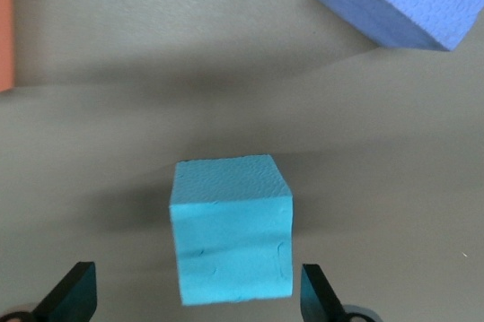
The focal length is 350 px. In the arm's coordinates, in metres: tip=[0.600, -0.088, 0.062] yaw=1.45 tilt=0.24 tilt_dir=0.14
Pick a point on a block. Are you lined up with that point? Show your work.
Block: at (232, 204)
Spot straight below the gripper: (199, 258)
Offset right in the picture ≈ 0.017 m
Offset up in the picture ≈ 0.029 m
Picture right, in the arm's axes = (cos(yaw), sin(yaw)) = (cos(1.45), sin(1.45)) = (0.121, 0.993)
Picture up, in the arm's axes = (-sin(yaw), cos(yaw)) = (-0.993, 0.121)
Move = offset right × picture right + offset up × picture up = 0.017 × (0.121, 0.993) + 0.029 × (-0.993, 0.121) = (-0.027, 0.020) m
New position = tip + move = (0.600, -0.088) + (-0.027, 0.020) = (0.573, -0.068) m
Length of the move = √((-0.027)² + 0.020²) = 0.034 m
Lined up (within 0.02 m)? 0.034 ≥ 0.02, so no
